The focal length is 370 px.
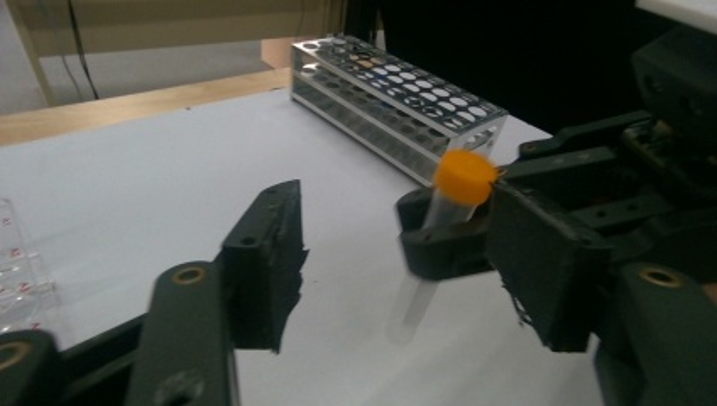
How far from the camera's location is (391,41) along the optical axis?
1478 millimetres

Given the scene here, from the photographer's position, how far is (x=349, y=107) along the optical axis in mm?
409

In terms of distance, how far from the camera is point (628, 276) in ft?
0.224

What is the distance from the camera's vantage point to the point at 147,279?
0.822 ft

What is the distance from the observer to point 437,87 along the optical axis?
1.312 ft

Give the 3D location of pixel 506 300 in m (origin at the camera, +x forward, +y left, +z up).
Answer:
(0.287, -0.116, -0.076)

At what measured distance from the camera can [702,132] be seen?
12.6 centimetres

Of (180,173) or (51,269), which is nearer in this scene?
(51,269)

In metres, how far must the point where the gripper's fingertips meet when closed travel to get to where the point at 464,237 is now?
0.038

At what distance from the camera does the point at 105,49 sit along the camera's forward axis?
1269 millimetres

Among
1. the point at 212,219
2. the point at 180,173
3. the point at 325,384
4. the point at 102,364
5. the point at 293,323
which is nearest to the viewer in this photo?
the point at 102,364

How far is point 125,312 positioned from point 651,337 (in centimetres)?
26.4

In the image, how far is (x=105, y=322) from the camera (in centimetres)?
22.4

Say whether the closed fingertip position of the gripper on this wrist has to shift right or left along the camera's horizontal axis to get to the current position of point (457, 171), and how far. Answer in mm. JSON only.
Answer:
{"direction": "right", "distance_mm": 25}

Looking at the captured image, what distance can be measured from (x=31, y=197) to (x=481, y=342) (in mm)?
362

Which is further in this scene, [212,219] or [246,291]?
[212,219]

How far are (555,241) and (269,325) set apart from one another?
6.1 cm

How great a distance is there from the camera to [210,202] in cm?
31.8

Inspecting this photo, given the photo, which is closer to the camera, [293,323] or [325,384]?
[325,384]

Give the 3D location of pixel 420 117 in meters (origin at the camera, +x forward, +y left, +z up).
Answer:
(0.348, -0.059, 0.081)

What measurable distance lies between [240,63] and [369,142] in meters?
2.091

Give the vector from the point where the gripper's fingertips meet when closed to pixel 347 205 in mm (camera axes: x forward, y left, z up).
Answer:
(231, 20, 0)

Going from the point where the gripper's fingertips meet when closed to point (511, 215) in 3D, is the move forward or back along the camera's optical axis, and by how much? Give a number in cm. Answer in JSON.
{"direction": "back", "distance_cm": 2.0}

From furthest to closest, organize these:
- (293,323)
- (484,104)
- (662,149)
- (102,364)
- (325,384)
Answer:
(484,104)
(293,323)
(325,384)
(662,149)
(102,364)

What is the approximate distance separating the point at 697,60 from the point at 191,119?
0.420 meters

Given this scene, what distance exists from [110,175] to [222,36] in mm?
1378

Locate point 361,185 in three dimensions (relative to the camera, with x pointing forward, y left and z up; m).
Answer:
(0.367, -0.003, 0.018)
